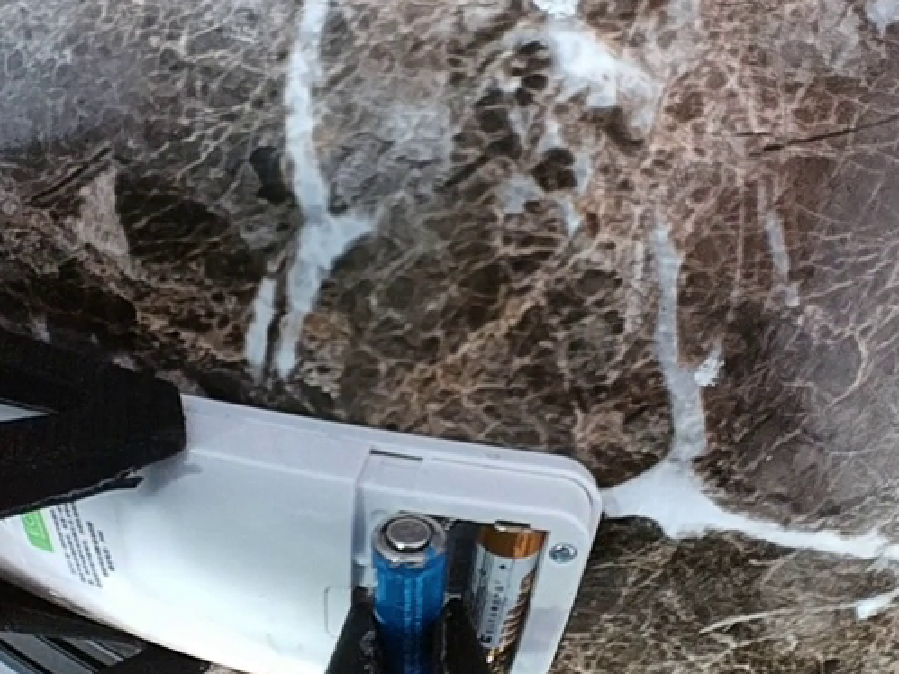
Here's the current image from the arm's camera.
[request] Does shifting the gripper leftward increase its distance from the gold battery at pixel [507, 555]?
A. No
B. Yes
[reply] B. Yes
[request] What 3D move in camera directions (left/right, up/down, forward/back) takes the gold battery at pixel [507, 555] to the position of the blue battery at pixel [408, 541]?
[reply] left by 0.6 inches; up by 0.2 inches; back by 0.2 inches
